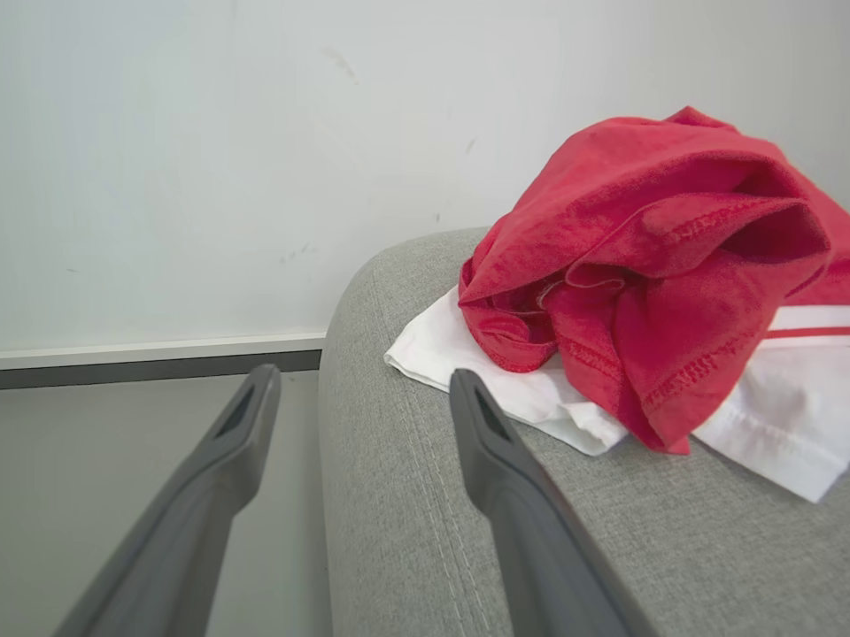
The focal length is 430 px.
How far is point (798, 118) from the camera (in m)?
0.549
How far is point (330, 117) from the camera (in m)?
0.485
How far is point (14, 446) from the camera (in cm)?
56.2
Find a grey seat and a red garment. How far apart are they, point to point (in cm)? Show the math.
Grey seat: pixel (743, 560), depth ≈ 12.8 cm
Red garment: pixel (668, 235), depth ≈ 13.8 cm
Offset in the image plane ≈ 10.4 cm
Depth offset = 13.8 - 12.8 = 1.0 cm
Total distance = sqrt(offset in the image plane^2 + depth offset^2) = sqrt(10.4^2 + 1.0^2) = 10.4 cm
